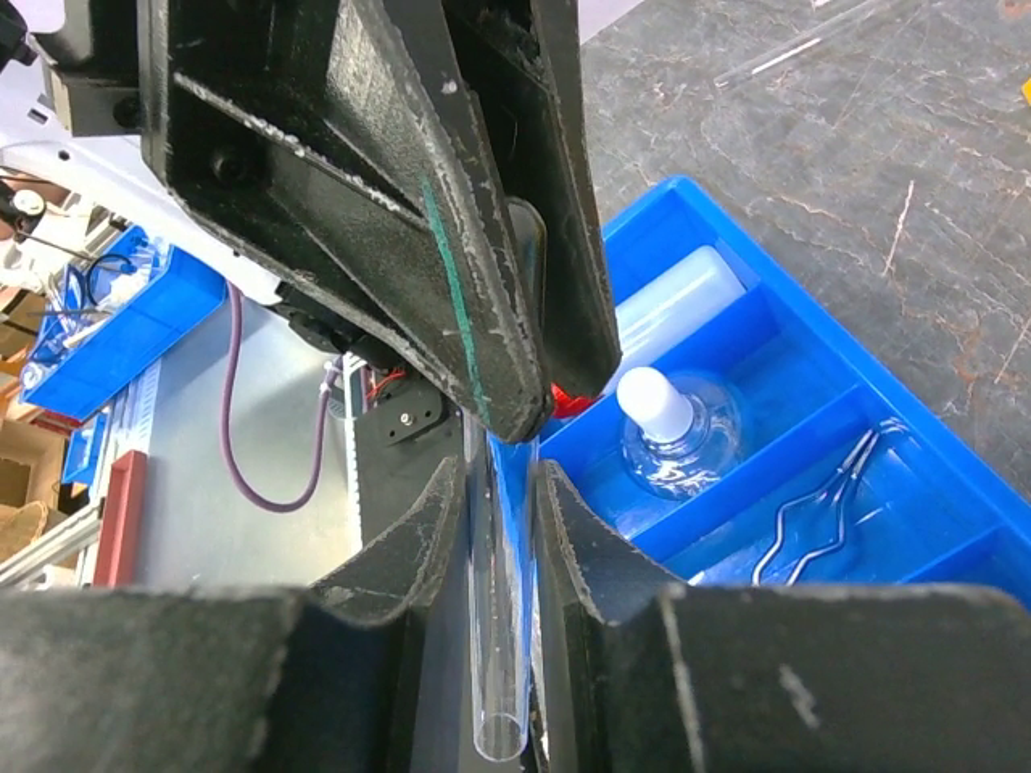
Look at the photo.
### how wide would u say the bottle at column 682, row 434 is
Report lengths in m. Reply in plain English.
For the bottle at column 682, row 434, the width is 0.063 m.

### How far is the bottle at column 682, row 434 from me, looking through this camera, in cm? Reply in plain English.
In camera coordinates, the bottle at column 682, row 434 has a depth of 33.5 cm.

